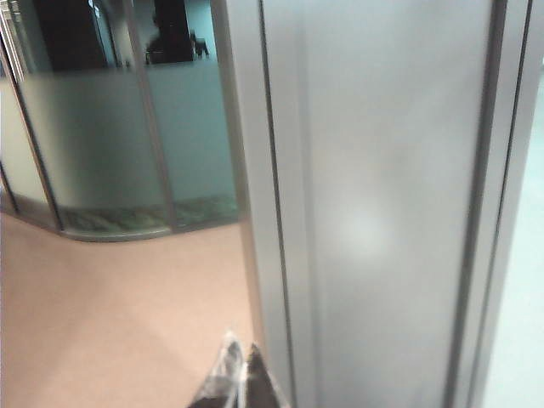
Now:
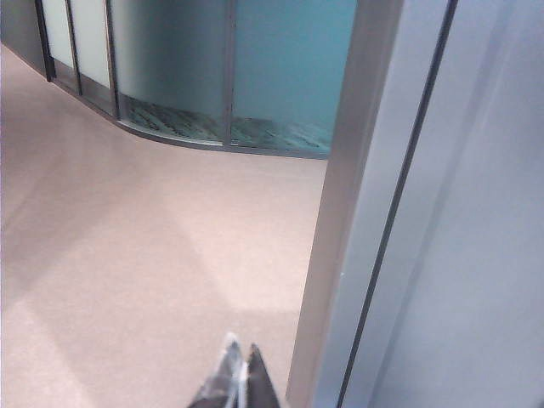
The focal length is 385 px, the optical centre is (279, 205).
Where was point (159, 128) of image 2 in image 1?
[105, 227]
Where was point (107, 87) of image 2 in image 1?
[44, 201]
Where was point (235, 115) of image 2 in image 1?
[175, 199]
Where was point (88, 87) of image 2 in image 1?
[24, 204]
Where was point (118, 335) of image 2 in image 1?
out of view
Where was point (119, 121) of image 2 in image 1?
[63, 231]
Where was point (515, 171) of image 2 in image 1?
[353, 332]
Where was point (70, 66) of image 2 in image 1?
[1, 187]
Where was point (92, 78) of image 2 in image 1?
[25, 195]
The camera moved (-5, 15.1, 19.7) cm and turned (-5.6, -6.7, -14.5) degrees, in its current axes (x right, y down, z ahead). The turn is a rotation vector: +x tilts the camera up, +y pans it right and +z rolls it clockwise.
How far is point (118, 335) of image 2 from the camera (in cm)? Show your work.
In image 1: out of view, so can't triangulate
Depth ~ 116.8 cm
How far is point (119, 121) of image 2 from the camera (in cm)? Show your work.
In image 1: (63, 231)
Lens distortion: small
With the camera's turn undone = (63, 231) rotated by (5.6, 6.7, 14.5) degrees = (123, 147)
Shift in y = 147 - 121 = 26 px
Pixels from centre = 147 - 205 = -58 px
Depth = (focal length * move down - pixels from centre * move ahead) / shift = (385 * 15.1 - (-58) * 19.7) / 26 = (5813.5 - (-1142.6)) / 26 = 6956.1 / 26 = 267.5 cm
